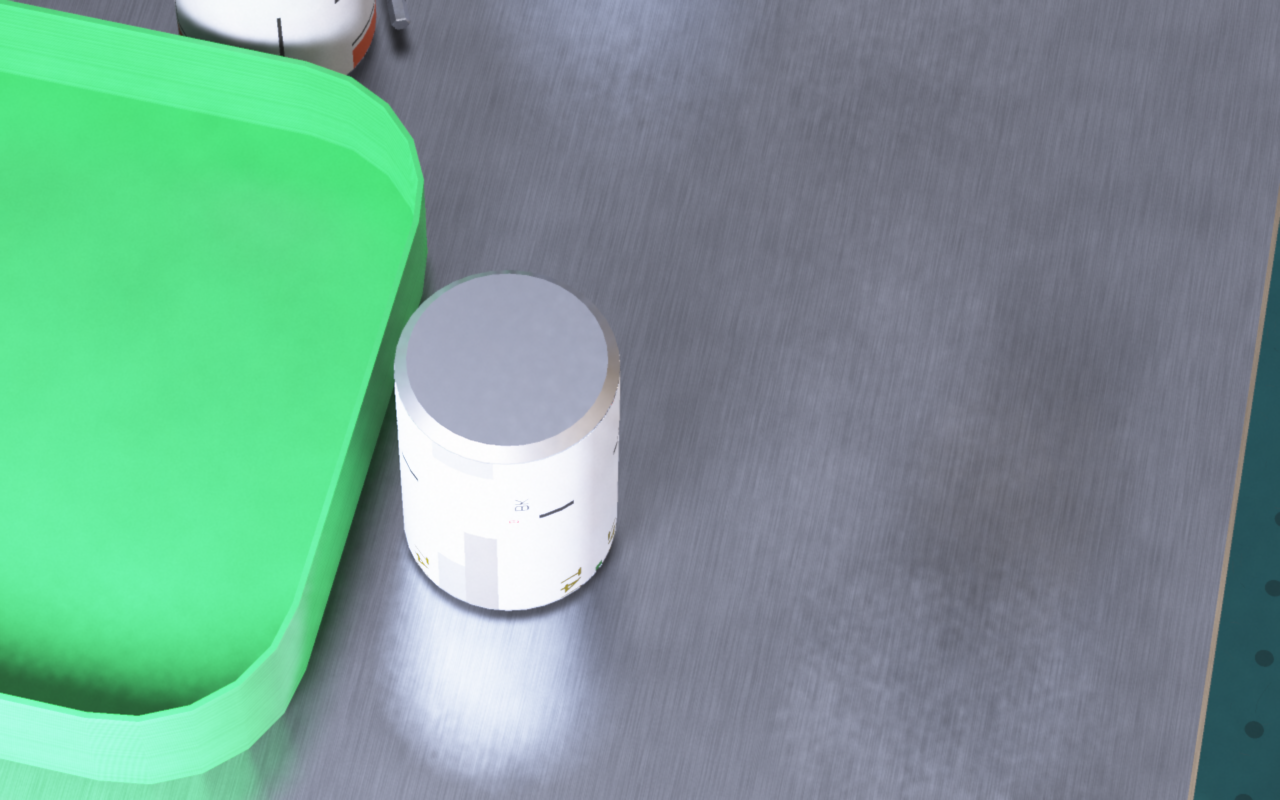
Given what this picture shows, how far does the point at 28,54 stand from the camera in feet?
5.039

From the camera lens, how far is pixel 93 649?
56.26 inches

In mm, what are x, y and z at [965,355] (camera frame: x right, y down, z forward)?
(117, -16, 1498)

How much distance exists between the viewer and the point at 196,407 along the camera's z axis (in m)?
1.478

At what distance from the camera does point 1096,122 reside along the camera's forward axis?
5.087 ft

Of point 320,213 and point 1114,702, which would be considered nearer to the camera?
point 1114,702

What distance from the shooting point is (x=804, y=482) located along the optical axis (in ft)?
4.824

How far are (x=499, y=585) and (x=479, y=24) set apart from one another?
0.823 feet

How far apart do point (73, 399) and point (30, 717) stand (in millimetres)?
147

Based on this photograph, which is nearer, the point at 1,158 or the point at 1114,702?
the point at 1114,702

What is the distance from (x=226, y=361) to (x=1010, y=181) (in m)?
0.295

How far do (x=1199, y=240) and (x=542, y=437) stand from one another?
301 mm

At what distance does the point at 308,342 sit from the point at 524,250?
8.7cm

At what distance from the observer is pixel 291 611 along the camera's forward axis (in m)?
1.388

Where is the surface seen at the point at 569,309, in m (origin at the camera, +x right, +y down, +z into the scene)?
(-0.023, -0.030, 1.376)

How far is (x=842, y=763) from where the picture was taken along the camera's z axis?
1415 millimetres

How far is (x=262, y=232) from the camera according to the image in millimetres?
1516

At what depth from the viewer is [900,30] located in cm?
157.0

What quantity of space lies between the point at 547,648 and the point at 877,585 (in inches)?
4.60

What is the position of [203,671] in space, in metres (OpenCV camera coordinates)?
(-0.149, 0.093, 1.425)
